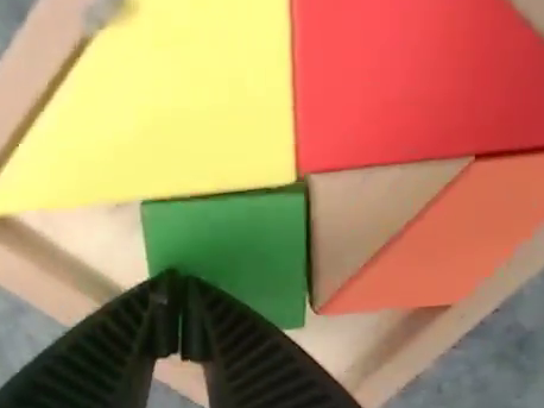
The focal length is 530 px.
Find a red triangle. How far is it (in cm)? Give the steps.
Position in the image: (418, 64)
Opposite edges: (294, 44), (537, 34)
Apparent size = √((537 − 294)² + (44 − 34)²) = 243 px
Actual size ≈ 4.6 cm
Depth = focal length × actual size / apparent size = 530 × 4.6 / 243 = 10.0 cm
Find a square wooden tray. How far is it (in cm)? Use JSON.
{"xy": [64, 261], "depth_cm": 12.4}
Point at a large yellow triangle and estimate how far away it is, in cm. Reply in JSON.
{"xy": [174, 106], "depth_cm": 10.4}
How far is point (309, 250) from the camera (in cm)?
12.3
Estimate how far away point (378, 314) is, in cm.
13.3
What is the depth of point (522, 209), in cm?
11.7
